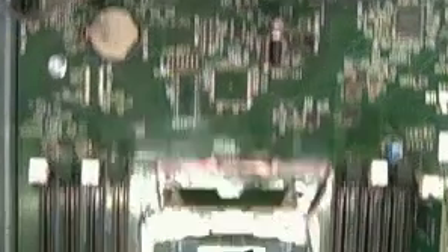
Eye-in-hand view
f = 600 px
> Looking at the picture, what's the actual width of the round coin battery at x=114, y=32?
2.0 centimeters
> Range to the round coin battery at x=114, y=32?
24.4 centimeters
